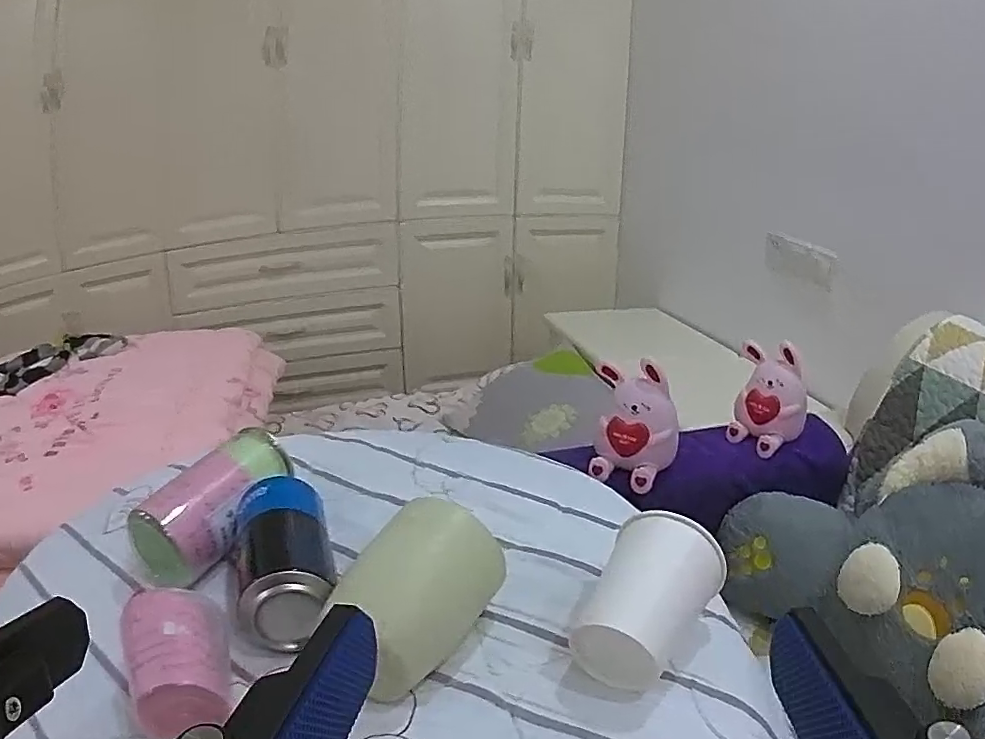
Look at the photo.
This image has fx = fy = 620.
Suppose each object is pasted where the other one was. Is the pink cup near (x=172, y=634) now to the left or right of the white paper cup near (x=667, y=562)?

Right.

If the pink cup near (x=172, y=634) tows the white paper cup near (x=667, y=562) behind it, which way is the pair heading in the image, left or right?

Left.

